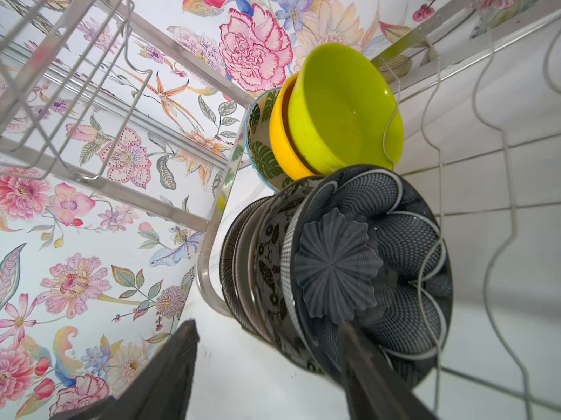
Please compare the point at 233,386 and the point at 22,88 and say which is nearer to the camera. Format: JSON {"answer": "point at 22,88"}
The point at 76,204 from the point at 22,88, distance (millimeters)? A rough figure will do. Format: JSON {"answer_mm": 571}
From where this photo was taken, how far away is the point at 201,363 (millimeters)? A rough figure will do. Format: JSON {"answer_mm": 470}
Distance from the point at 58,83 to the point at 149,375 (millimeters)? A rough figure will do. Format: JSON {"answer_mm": 835}
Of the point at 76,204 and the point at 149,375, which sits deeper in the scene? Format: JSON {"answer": "point at 76,204"}
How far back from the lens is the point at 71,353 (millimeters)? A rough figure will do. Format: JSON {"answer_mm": 590}
